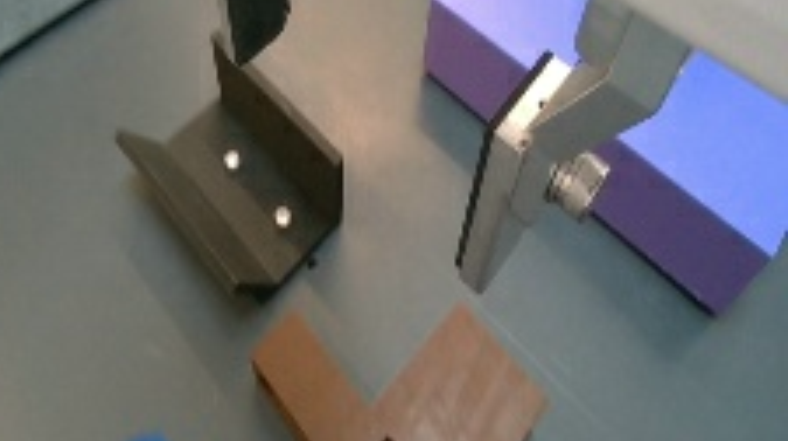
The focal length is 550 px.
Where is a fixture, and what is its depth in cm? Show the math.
Location: (246, 194)
Opposite edges: (191, 123), (312, 254)
Size in pixels = sqrt((312 - 191)^2 + (254 - 123)^2) = 178 px
True size ≈ 11.9 cm
Distance = focal length * true size / size in pixels = 550 * 11.9 / 178 = 36.8 cm
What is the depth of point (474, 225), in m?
0.128
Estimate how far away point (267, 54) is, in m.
0.427
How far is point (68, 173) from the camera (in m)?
0.377
